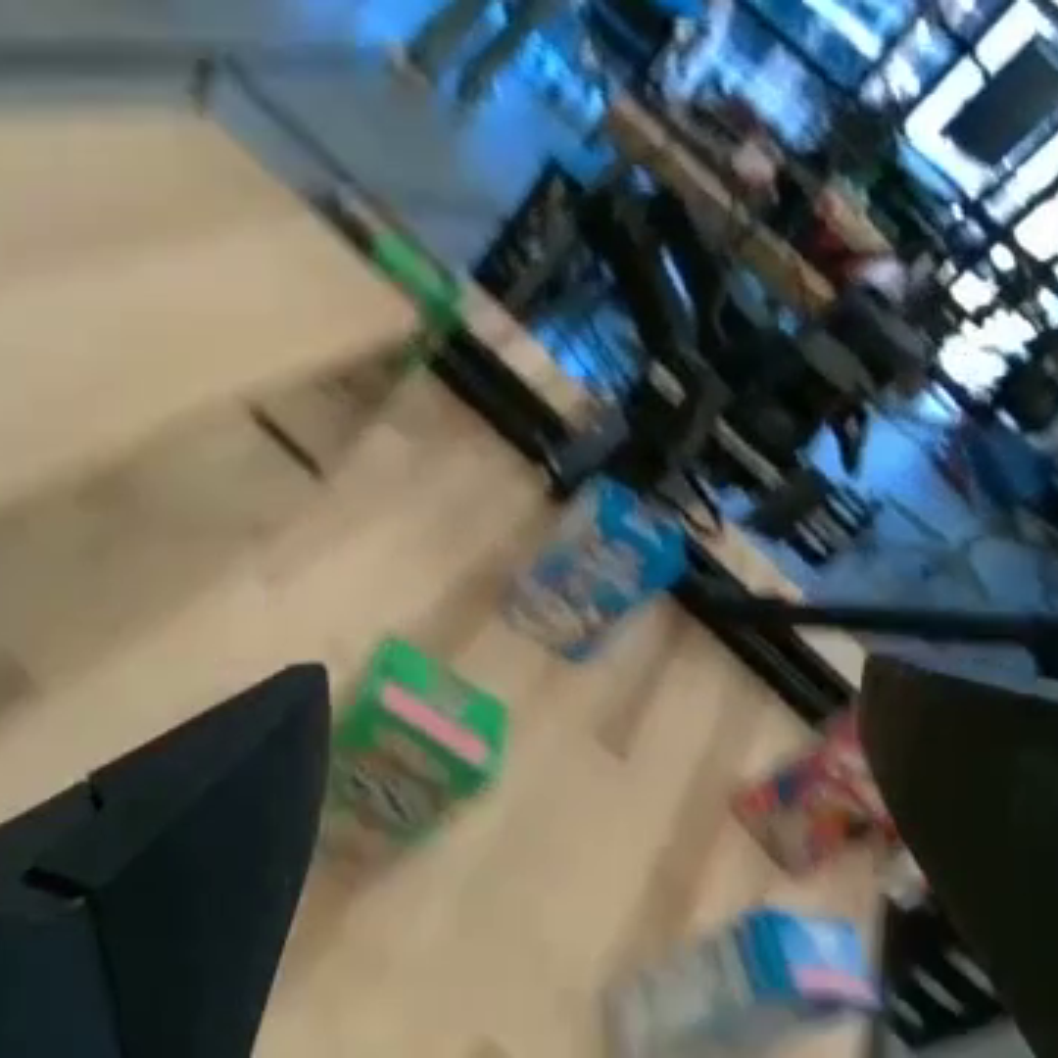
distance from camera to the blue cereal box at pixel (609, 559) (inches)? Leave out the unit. 25.1
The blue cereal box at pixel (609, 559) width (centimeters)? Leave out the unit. 7.6
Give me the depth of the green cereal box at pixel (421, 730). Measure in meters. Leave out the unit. 0.405
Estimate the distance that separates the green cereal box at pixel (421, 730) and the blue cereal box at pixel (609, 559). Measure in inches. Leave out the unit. 10.3
